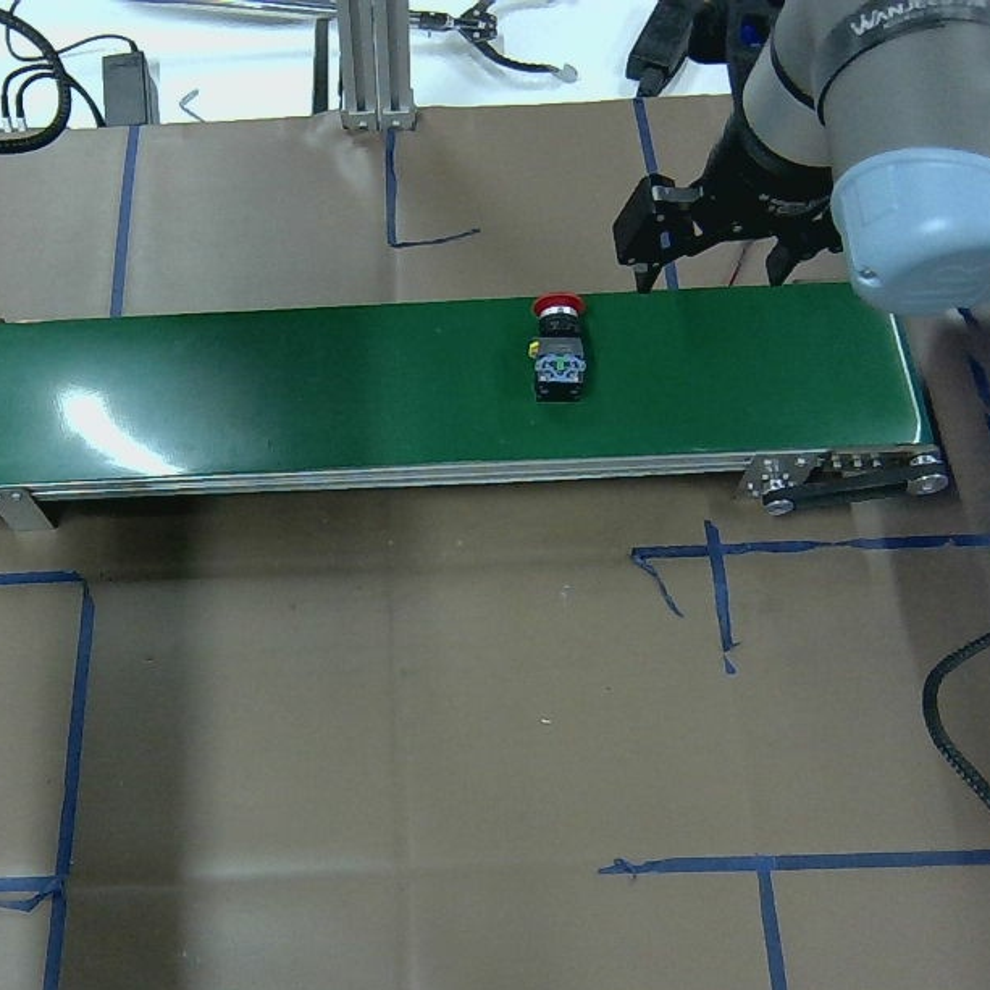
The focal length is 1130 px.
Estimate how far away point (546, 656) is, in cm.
84.4
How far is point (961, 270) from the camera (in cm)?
46.3
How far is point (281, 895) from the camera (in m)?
0.783
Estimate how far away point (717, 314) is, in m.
0.879
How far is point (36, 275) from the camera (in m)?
1.027
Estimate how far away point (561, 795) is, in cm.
80.4
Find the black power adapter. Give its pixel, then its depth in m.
(131, 92), 1.210 m
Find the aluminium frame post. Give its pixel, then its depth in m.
(375, 58), 0.995 m
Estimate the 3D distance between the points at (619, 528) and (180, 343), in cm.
37.8
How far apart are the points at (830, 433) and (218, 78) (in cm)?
77.3
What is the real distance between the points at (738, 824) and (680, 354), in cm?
35.4
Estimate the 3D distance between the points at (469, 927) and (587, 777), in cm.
13.5
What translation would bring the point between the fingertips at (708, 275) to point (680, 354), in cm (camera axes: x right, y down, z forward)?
0.9, 3.4, 10.1
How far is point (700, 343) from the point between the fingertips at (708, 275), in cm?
10.8
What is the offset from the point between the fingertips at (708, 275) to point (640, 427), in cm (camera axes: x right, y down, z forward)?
-2.9, 9.4, 7.3
